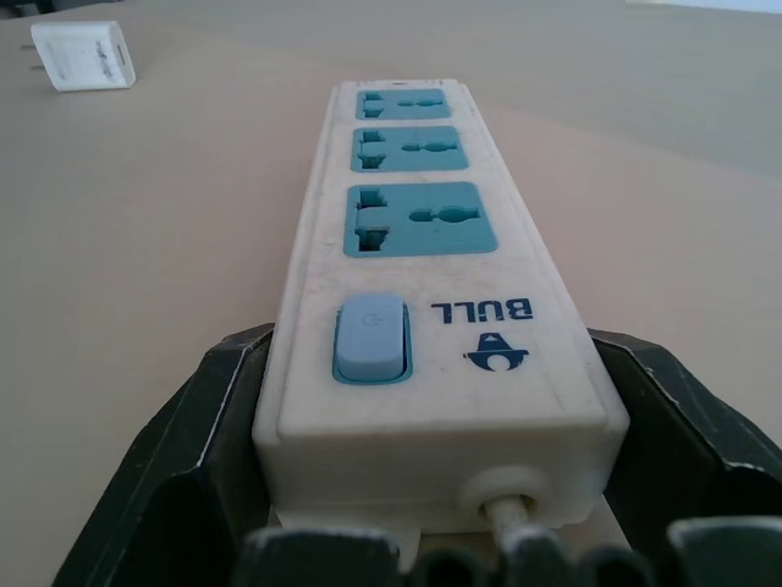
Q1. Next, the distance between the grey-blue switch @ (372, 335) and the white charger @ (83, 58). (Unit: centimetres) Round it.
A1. 34 cm

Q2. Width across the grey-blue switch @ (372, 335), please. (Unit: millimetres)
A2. 11 mm

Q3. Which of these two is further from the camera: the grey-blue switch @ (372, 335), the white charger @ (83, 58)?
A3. the white charger

